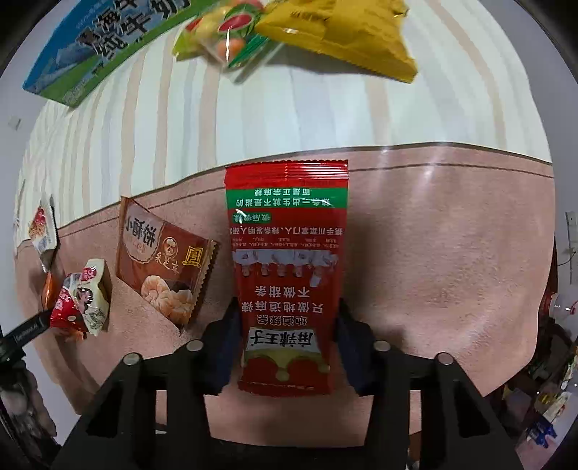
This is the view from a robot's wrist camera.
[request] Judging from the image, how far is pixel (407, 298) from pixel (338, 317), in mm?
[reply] Close to 42 mm.
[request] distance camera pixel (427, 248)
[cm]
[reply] The camera is 10.1 cm from pixel (427, 248).
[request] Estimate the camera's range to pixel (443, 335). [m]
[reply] The depth is 0.101 m.
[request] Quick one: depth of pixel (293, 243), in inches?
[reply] The camera is 3.6 in from pixel (293, 243).
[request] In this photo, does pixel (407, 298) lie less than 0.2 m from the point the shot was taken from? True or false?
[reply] true
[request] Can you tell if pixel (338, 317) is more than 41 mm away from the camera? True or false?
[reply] true
